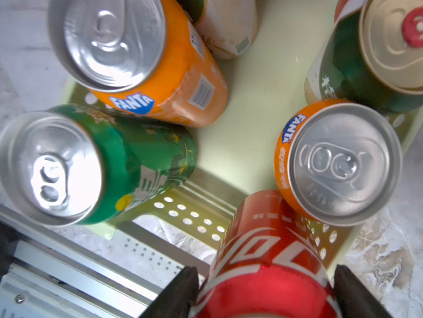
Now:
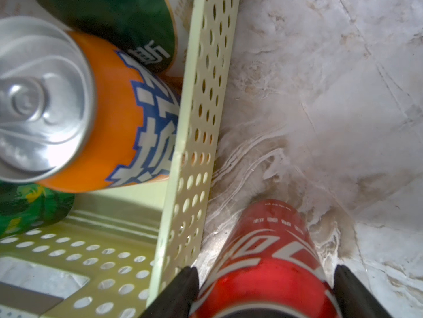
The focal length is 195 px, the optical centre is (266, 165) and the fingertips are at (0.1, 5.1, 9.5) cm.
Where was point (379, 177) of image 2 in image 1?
out of view
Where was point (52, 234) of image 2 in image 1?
[171, 199]
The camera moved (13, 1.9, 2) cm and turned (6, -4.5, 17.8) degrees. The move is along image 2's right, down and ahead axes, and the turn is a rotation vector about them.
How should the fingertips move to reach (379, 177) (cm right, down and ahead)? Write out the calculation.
Match in image 1: out of view, so can't triangulate
Depth by eye ≈ 17.1 cm
Right of the camera ≈ 10.0 cm
Down from the camera ≈ 0.9 cm
Offset = (right, down, depth) - fingertips = (10.0, 0.9, 17.1) - (0.1, 5.1, 9.5) = (9.9, -4.2, 7.6) cm
If I closed now, would that point be between the fingertips? no
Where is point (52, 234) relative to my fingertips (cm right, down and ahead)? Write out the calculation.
Match in image 1: (171, 199)
Lens distortion: small
Corrected for the turn = (171, 199) rotated by (-6, 4.5, -17.8) degrees = (204, 244)
Disparity in x = 204 - 52 = 152 px
Pixels from centre = 204 - 266 = -62 px
Depth = (focal length * move right - pixels from centre * move ahead) / disparity = (195 * 13 - (-62) * 2) / 152 = (2535 - (-124)) / 152 = 2659 / 152 = 17.5 cm
Right of the camera ≈ -19.2 cm
Down from the camera ≈ 5.8 cm
Offset = (right, down, depth) - fingertips = (-19.2, 5.8, 17.5) - (0.1, 5.1, 9.5) = (-19.3, 0.7, 8.0) cm
If I closed now, would that point be between the fingertips? no
